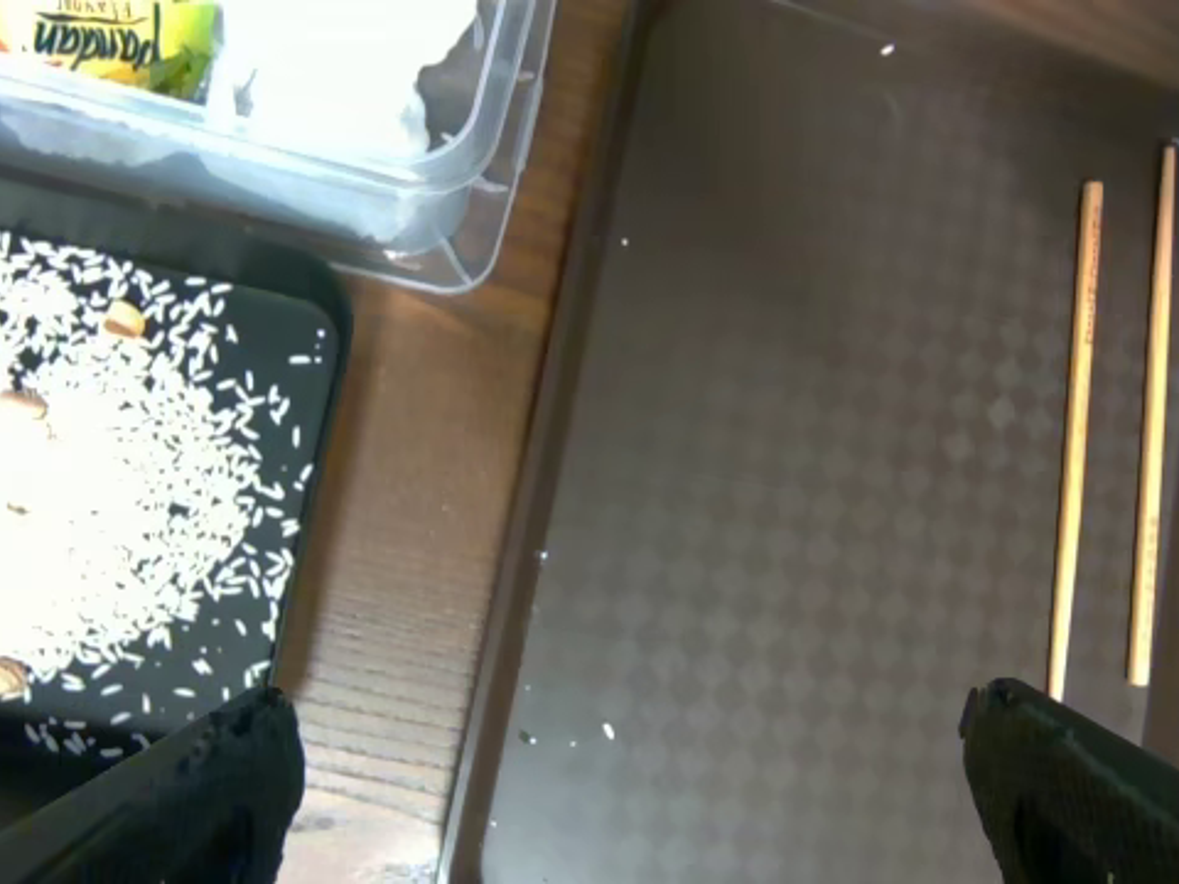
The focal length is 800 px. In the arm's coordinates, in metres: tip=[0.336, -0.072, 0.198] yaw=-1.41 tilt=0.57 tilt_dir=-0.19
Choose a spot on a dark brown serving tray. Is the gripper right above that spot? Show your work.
Dark brown serving tray: at (777, 566)
Where the gripper would land: (501, 576)
Gap right in the image ≈ 0.108 m
Gap up in the image ≈ 0.003 m
Image right, in the arm's axes = (cos(yaw), sin(yaw)) = (cos(-1.41), sin(-1.41)) = (0.160, -0.987)
Image up, in the arm's axes = (-sin(yaw), cos(yaw)) = (0.987, 0.160)
Move = gap right × image right + gap up × image up = 0.108 × (0.160, -0.987) + 0.003 × (0.987, 0.160) = (0.020, -0.106) m
New position = tip + move = (0.336, -0.072) + (0.020, -0.106) = (0.356, -0.178) m
Distance to move = √(0.020² + (-0.106)²) = 0.108 m
Lined up (within 0.02 m)? 0.108 ≥ 0.02, so no
